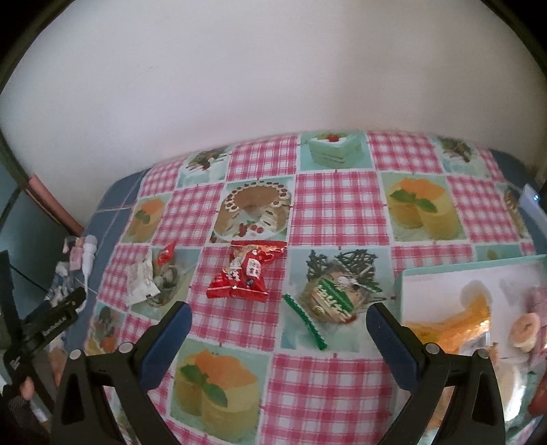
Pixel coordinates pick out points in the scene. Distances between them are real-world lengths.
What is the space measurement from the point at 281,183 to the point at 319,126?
6.27 inches

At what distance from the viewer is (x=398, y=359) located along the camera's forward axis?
0.066 m

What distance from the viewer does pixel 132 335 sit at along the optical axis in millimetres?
238

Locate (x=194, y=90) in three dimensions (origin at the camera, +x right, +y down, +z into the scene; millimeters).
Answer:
(-168, -307, 323)

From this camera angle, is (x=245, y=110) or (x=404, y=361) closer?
(x=404, y=361)

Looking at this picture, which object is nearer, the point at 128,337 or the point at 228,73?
the point at 128,337

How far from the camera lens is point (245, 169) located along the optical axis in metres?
0.345

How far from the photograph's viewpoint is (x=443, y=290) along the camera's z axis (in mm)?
172

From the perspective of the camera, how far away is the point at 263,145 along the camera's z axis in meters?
0.352

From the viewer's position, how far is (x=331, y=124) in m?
0.348

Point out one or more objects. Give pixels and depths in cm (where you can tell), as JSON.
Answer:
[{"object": "orange packet", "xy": [455, 325]}, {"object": "green wrapped cake", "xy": [333, 298], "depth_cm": 19.1}, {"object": "white tray", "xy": [444, 277], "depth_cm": 17.3}, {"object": "tablecloth", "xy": [328, 205], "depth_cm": 27.3}, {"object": "red bag", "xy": [246, 270], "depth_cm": 20.4}]

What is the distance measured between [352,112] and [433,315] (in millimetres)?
350

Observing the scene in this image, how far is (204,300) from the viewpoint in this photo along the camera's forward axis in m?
0.246

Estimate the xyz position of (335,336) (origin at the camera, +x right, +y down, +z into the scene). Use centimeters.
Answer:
(5.8, 9.5, 18.9)

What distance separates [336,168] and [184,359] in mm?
337

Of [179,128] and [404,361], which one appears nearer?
[404,361]

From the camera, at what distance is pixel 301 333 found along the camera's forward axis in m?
0.199

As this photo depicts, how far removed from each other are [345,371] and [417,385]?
140 millimetres
